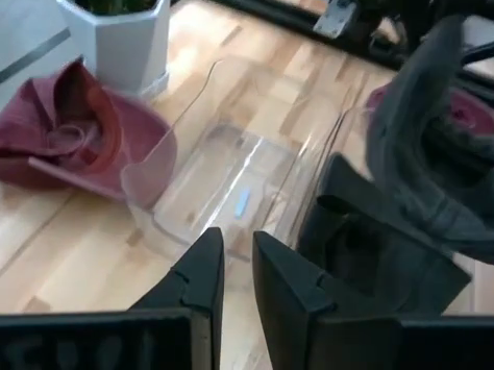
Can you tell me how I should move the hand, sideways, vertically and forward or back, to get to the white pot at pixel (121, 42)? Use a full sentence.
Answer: It needs 12.6 centimeters to the left, 8.0 centimeters up and 36.8 centimeters forward.
